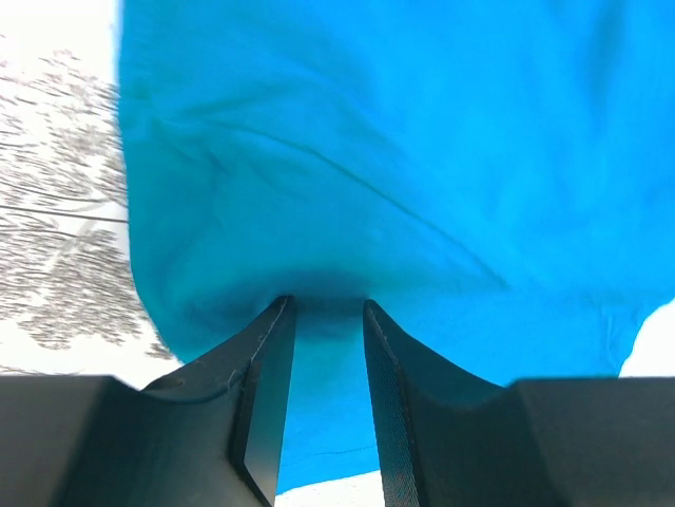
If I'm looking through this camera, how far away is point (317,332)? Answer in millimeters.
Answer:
158 millimeters.
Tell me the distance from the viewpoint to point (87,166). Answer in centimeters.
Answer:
12.2 centimeters.
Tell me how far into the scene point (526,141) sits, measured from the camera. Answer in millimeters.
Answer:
130 millimeters.
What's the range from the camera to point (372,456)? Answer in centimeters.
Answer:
9.8 centimeters.
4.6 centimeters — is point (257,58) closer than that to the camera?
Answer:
No.
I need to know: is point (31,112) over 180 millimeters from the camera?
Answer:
No.
